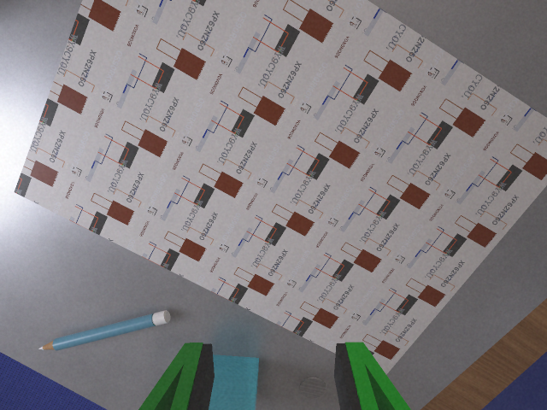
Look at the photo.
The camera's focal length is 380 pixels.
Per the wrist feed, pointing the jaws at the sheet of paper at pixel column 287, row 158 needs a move up.
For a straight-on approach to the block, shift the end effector 0.027 meters to the left and 0.142 meters down.
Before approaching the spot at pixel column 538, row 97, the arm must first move 0.156 meters to the right and 0.048 meters up.
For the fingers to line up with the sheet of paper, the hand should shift 0.009 meters to the right.
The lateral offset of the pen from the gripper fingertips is 0.120 meters to the left.
